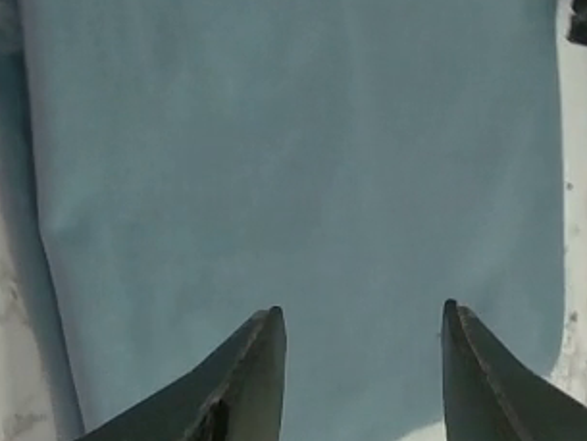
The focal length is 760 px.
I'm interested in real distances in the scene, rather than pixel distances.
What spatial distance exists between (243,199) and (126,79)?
57mm

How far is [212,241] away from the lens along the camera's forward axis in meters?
0.27

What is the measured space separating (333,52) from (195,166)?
72mm

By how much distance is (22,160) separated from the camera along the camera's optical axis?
24.8 cm

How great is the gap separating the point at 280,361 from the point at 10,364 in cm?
15.1

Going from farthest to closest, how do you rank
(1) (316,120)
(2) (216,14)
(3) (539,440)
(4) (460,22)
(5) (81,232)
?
(4) (460,22)
(1) (316,120)
(2) (216,14)
(5) (81,232)
(3) (539,440)

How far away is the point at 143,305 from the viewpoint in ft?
0.82

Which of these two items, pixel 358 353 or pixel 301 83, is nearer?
pixel 301 83

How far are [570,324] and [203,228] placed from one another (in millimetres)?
272

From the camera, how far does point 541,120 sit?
1.202 ft

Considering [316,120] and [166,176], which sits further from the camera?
[316,120]

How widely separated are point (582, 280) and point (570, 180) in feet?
0.21

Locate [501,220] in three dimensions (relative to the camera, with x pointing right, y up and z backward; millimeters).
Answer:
(100, 0, -355)

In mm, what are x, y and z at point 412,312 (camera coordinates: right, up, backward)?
(51, -40, -320)

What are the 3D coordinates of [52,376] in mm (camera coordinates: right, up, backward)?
(-81, -53, -263)

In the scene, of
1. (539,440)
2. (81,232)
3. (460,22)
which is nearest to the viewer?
(539,440)

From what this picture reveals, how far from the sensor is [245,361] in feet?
0.36

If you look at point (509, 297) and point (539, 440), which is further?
point (509, 297)

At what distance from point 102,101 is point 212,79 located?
40 mm

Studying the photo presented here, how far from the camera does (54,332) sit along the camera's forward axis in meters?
0.26

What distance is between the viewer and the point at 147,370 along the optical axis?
25.0 cm

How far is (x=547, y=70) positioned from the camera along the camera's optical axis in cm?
36.4

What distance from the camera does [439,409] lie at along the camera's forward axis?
1.110ft
